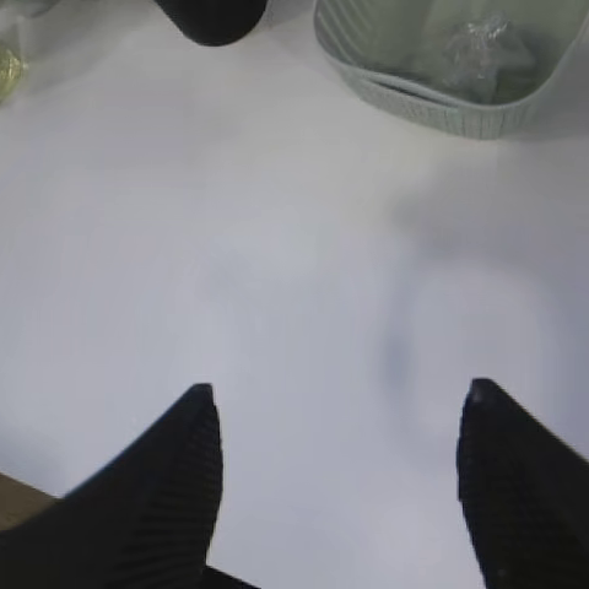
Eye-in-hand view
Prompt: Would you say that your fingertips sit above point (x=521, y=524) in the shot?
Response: Yes.

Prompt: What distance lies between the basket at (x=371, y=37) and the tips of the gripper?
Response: 0.371m.

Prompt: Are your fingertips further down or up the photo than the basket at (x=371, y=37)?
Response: Down.

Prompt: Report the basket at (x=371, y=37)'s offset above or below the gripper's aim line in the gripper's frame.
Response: Up by 0.047m.

